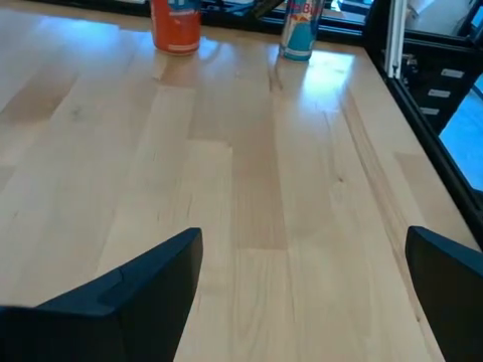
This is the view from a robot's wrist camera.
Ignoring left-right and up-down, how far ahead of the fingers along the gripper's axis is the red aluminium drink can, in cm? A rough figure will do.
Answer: 39 cm
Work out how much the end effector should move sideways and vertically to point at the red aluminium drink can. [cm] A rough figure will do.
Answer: 15 cm to the left, 10 cm up
